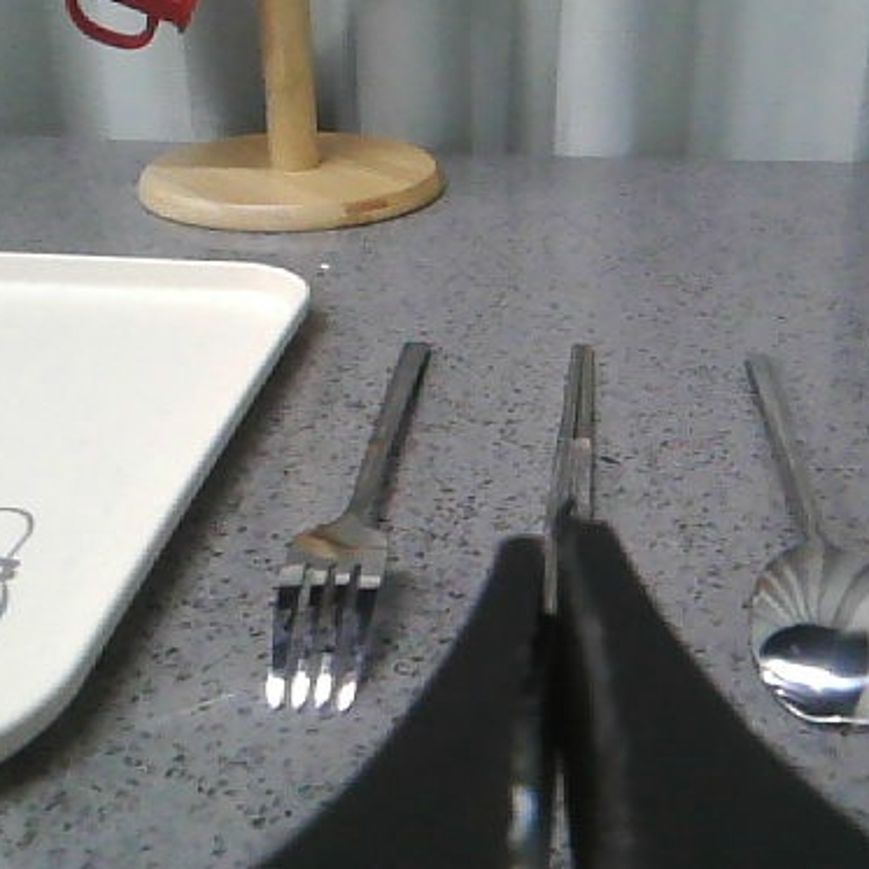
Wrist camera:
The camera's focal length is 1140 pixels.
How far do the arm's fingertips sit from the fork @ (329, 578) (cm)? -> 15.7
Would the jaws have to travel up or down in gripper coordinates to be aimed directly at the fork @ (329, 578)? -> down
